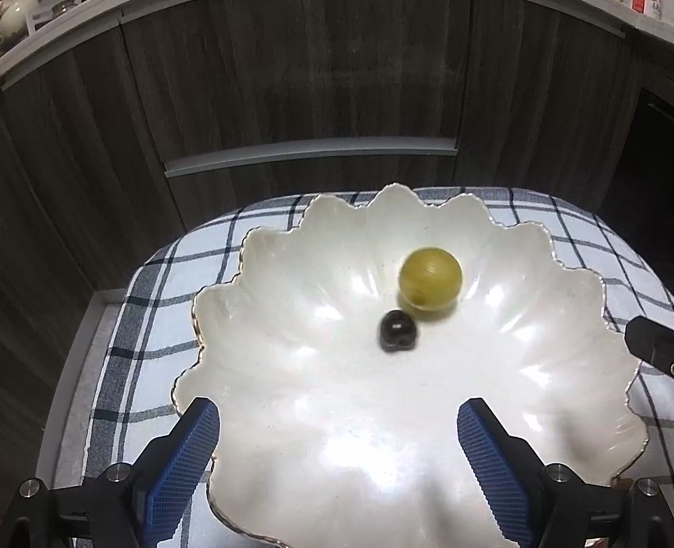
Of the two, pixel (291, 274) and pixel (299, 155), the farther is pixel (299, 155).
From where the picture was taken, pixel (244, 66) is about 20 inches away.
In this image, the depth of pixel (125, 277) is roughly 33 inches.
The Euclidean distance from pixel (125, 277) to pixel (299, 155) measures 24 inches.
